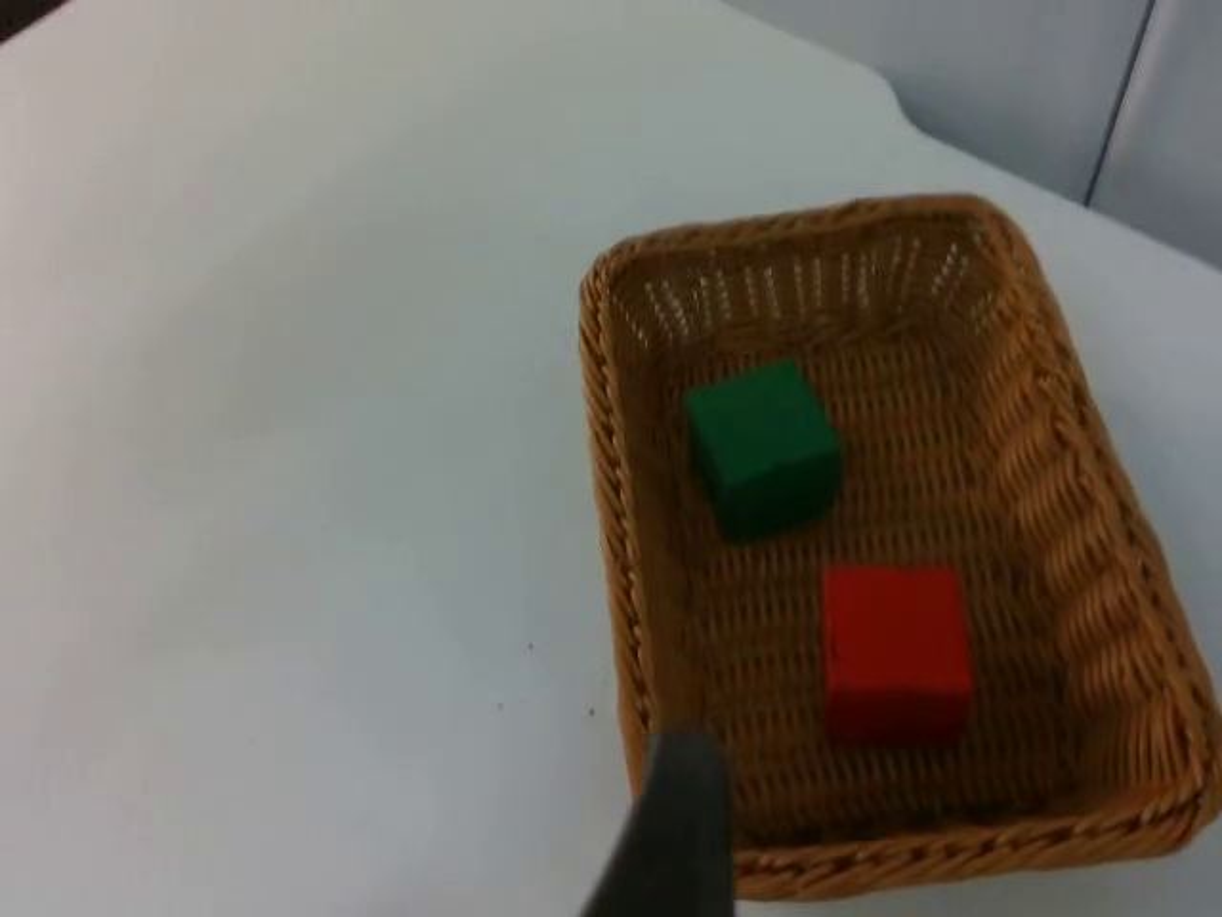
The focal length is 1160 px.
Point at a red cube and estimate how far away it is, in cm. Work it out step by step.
Pixel: (898, 658)
Opposite edges: (898, 568), (898, 744)
Size in the image = 744 - 568 = 176 px
Real size ≈ 6.6 cm
Distance = focal length × real size / size in the image = 1160 × 6.6 / 176 = 43.5 cm
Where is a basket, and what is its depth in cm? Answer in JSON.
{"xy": [913, 310], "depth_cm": 54.1}
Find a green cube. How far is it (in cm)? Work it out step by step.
Pixel: (766, 444)
Opposite edges: (740, 375), (791, 526)
Size in the image = √((791 - 740)² + (526 - 375)²) = 159 px
Real size ≈ 6.7 cm
Distance = focal length × real size / size in the image = 1160 × 6.7 / 159 = 48.9 cm
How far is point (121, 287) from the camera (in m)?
0.628
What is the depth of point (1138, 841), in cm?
36.2
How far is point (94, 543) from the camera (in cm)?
54.1
